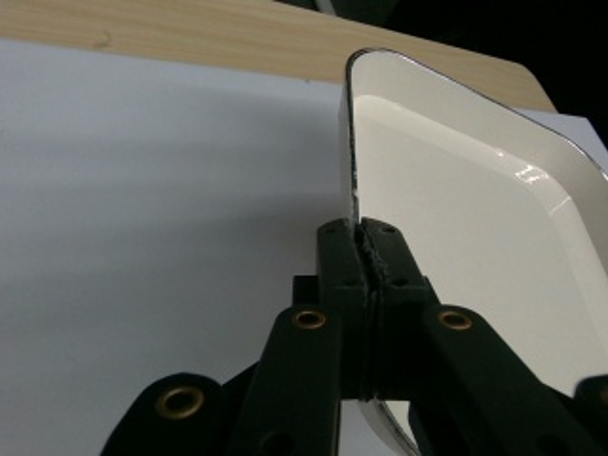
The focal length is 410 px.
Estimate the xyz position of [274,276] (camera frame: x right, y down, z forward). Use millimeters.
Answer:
(-13, 22, 191)

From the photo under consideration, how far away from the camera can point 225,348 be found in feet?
0.55

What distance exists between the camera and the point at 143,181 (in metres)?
0.18

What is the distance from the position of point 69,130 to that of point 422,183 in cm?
15.1

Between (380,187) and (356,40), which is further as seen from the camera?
(356,40)

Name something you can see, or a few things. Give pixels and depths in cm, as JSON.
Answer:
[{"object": "dish", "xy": [477, 219], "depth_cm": 17.8}]

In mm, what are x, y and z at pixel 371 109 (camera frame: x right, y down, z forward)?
(30, -53, 182)

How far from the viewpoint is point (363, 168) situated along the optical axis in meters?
0.17

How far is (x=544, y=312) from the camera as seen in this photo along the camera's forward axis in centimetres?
16.5

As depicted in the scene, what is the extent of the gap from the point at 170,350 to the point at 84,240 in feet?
0.17

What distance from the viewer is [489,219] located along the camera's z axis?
181 millimetres

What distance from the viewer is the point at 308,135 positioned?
0.24 metres

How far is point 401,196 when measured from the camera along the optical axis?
0.547 feet

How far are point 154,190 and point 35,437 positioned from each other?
98 millimetres

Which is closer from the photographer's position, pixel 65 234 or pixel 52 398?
pixel 52 398

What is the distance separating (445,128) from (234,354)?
0.14 metres

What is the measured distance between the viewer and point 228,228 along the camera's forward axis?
191 mm

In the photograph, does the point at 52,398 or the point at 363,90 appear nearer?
the point at 52,398
